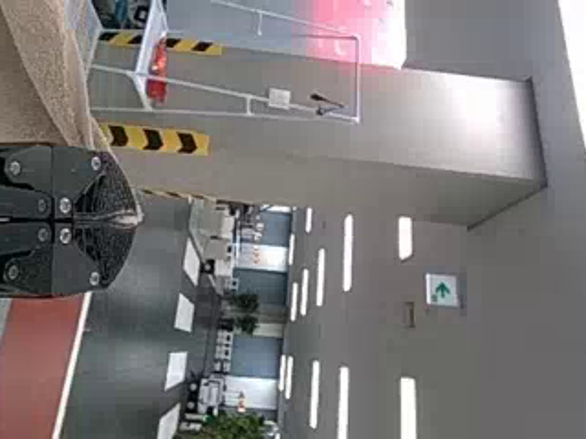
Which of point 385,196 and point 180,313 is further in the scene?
point 180,313

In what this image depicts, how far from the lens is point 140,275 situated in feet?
12.921

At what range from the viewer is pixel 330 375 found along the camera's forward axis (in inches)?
275.65

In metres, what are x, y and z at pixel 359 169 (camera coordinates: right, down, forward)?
(0.373, -0.285, 2.279)

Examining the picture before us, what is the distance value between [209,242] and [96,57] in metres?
6.271

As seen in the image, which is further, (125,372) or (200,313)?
(200,313)

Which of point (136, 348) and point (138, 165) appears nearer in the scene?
point (138, 165)

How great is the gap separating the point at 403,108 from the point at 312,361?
7.487 metres

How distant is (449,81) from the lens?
7.990 ft

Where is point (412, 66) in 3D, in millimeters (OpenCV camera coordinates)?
(1364, -1752, 4623)

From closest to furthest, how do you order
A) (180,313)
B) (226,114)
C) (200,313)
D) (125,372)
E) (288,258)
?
(226,114)
(125,372)
(180,313)
(200,313)
(288,258)

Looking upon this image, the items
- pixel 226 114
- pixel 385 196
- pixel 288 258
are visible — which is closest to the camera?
pixel 226 114

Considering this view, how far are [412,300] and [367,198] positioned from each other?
1714 mm

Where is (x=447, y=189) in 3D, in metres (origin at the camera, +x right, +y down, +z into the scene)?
(0.925, -0.182, 2.448)

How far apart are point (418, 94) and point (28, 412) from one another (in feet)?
9.361

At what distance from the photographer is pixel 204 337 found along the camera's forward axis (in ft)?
32.696

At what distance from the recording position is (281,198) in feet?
9.052

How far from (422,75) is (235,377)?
12212 mm

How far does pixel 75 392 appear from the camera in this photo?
2677mm

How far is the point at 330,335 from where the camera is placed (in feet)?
24.162

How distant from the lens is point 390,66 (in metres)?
2.424

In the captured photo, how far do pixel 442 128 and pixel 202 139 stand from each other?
53.35 inches

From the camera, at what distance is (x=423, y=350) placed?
3.587 m
